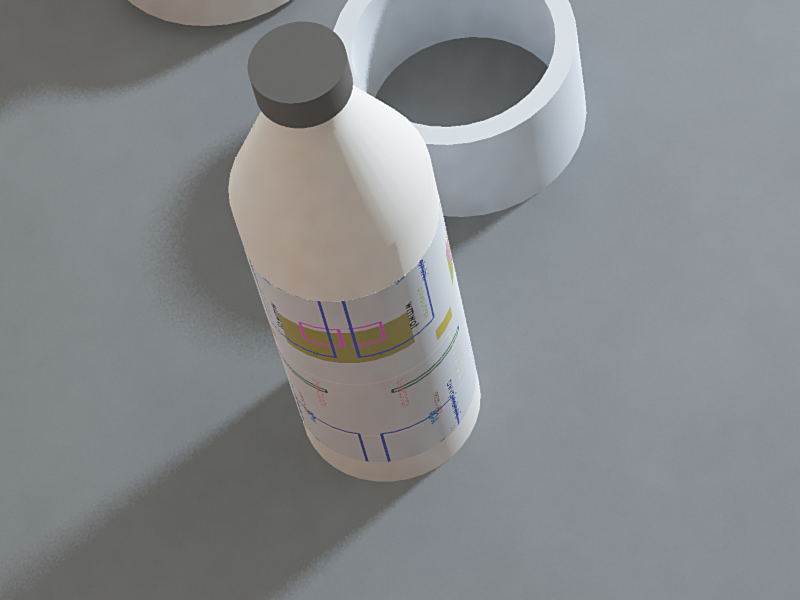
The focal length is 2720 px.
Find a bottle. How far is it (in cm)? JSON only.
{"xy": [352, 263], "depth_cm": 84.5}
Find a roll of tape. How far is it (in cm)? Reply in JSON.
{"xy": [501, 143], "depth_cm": 98.7}
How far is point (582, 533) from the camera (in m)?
0.948
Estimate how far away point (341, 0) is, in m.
1.083
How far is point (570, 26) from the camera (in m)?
1.002
